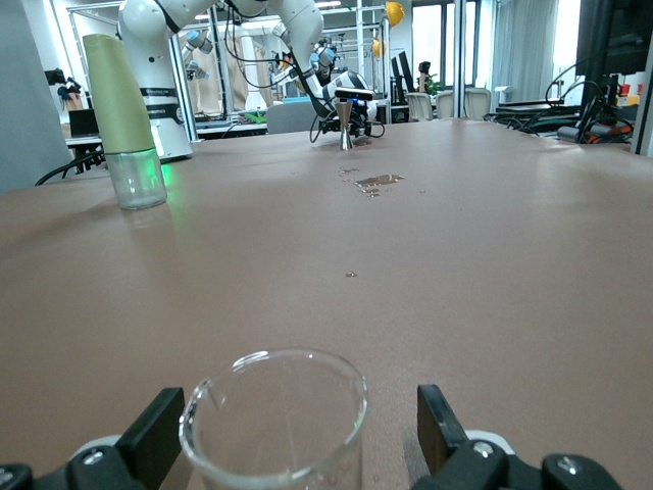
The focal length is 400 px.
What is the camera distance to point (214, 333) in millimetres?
251

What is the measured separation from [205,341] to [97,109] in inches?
18.18

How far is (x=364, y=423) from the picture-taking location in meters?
0.171

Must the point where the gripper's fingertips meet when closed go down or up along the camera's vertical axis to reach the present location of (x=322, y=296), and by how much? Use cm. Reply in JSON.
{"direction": "up", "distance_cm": 2.4}

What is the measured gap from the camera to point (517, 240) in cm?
35.6

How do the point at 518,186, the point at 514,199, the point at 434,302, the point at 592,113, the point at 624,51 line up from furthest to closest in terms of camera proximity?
the point at 624,51, the point at 592,113, the point at 518,186, the point at 514,199, the point at 434,302

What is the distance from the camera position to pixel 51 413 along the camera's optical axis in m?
0.194

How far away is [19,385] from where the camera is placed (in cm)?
21.7

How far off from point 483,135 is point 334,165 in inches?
20.39

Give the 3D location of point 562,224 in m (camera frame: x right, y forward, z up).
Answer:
(0.230, 0.386, 0.022)

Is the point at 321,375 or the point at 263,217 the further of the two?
the point at 263,217

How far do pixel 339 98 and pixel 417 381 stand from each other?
3.068 feet

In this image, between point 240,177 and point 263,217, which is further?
point 240,177

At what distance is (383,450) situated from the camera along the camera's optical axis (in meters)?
0.159

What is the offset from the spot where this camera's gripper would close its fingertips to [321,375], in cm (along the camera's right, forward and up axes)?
(0.7, 3.4, -0.5)

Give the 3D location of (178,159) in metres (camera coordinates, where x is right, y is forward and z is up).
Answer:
(-0.428, 1.118, 0.247)

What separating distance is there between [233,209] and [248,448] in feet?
1.373

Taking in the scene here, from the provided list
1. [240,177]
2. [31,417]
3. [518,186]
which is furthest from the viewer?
[240,177]

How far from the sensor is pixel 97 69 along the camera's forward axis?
1.718 feet

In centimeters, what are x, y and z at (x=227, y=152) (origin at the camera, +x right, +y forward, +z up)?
(-31.0, 120.1, 28.6)

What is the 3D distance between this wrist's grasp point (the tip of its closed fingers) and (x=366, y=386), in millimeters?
43

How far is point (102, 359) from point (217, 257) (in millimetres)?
156

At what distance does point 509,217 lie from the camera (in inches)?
16.37

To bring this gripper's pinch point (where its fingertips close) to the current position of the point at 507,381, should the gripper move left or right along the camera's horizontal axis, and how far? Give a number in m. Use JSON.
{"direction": "right", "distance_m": 0.097}

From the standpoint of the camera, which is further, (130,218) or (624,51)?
(624,51)

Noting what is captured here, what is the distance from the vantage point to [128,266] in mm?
372

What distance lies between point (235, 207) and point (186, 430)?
0.429 m
